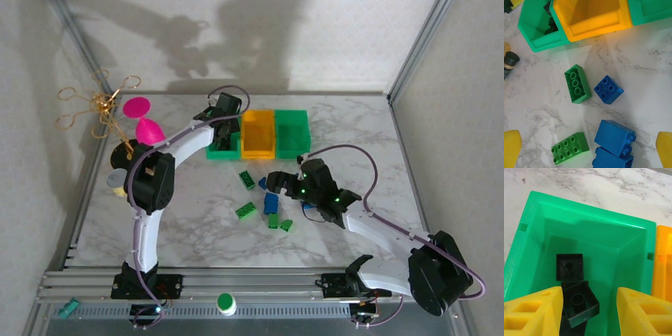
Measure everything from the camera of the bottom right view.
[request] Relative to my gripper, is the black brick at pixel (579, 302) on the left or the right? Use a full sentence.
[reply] Compared with the jaws, the black brick at pixel (579, 302) is off to the left.
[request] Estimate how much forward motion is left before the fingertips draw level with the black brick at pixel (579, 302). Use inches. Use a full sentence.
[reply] Measured along the approach axis, the fingertips are short of the black brick at pixel (579, 302) by 1.1 in.
